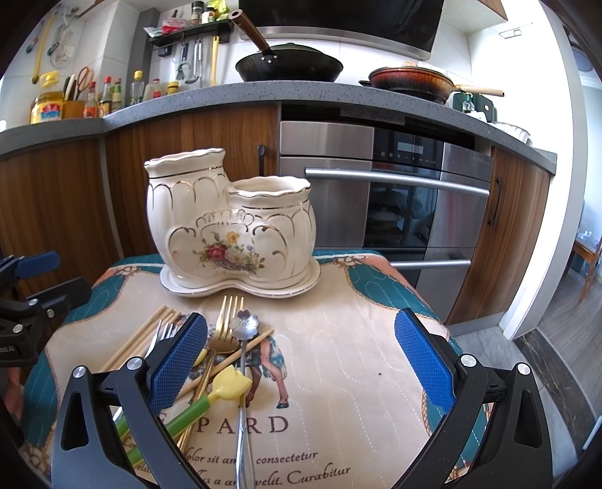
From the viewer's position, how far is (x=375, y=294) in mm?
249

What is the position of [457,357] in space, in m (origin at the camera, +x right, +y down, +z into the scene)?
(0.059, 0.041, 0.066)

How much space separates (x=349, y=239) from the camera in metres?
0.55

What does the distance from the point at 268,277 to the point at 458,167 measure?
557mm

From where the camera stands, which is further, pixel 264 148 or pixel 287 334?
pixel 264 148

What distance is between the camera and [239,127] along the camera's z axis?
42.3 cm

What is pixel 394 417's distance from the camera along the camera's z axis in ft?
0.39

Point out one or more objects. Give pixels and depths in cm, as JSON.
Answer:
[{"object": "silver flower-headed spoon", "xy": [245, 327], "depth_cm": 19.4}, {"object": "cream ceramic two-pot utensil holder", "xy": [230, 225], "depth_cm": 19.7}, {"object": "gold fork", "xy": [224, 331], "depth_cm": 19.7}, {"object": "wok", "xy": [289, 66], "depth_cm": 51.3}, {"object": "patterned cloth", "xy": [356, 357], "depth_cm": 17.2}, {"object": "steel oven", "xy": [396, 210], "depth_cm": 51.9}]

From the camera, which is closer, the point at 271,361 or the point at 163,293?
the point at 271,361

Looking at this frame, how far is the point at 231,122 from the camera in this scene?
16.37 inches

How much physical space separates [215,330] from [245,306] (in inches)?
1.74

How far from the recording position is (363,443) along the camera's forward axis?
10.3 cm

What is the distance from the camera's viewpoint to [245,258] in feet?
0.68

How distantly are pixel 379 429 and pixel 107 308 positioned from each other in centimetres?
29.8

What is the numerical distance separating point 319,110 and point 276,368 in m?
0.53

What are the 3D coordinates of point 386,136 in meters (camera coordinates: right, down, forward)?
(0.188, -0.247, 0.443)

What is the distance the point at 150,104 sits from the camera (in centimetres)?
35.1

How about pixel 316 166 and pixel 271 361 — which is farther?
pixel 316 166
